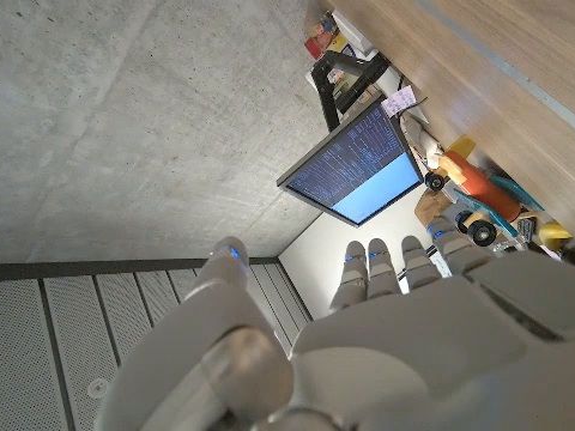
Find the lit monitor. Give the pixel, then the depth in feet. Answer "NOT_FOUND" if you can't see it. Answer: (362, 162), 3 ft
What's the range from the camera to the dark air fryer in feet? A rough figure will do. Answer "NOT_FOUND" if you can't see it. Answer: NOT_FOUND
Can you measure the spot at pixel (10, 298) to the spot at pixel (145, 279) in feet? A rough figure will do. Answer: About 2 ft
Give the depth of the spot at pixel (91, 262) relative to the camera. Answer in feet. A rough figure will do. Answer: About 5 ft
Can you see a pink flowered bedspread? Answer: No
